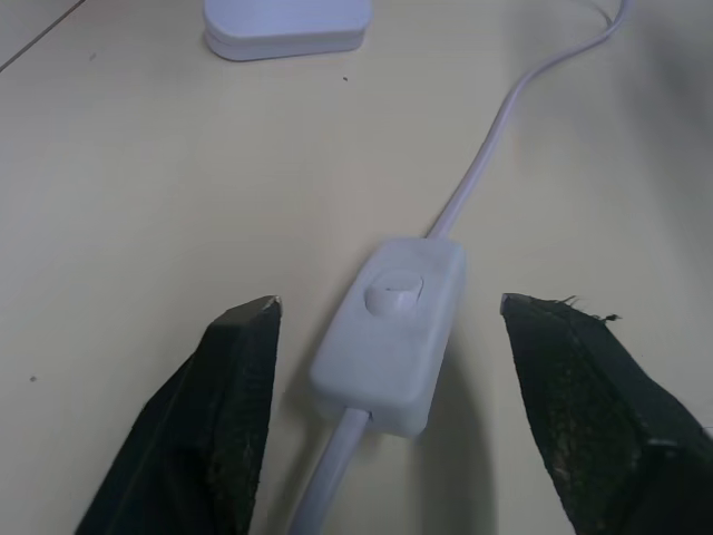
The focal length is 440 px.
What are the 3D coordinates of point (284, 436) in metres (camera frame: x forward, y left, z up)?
(0.104, 0.018, -0.040)

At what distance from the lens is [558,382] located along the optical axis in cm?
7.4

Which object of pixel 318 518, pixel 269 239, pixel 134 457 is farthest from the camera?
pixel 269 239

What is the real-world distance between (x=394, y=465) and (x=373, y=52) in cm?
17.6

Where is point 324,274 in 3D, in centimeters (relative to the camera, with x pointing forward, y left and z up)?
(13.2, 1.0, -0.2)

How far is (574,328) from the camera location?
0.075 m

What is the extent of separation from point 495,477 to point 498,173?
10.5 cm

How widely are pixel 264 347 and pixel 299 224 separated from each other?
0.202ft

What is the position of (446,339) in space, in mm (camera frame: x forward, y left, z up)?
(100, -20, -16)

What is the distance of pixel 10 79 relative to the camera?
0.164 metres

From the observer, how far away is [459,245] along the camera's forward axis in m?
0.116

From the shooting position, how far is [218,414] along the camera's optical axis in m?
0.064

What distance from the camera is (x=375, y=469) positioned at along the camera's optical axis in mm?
101

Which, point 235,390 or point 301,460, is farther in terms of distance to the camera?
point 301,460

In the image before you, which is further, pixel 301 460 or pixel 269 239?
pixel 269 239

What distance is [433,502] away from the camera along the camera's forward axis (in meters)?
0.099

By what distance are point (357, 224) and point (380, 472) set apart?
0.075 m

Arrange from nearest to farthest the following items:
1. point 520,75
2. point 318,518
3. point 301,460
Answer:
point 318,518 < point 301,460 < point 520,75

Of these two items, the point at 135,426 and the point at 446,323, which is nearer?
the point at 135,426

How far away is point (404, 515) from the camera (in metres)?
0.097

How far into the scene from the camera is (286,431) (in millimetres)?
104

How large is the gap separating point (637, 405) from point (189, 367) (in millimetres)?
67

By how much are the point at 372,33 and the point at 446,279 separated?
0.153 m
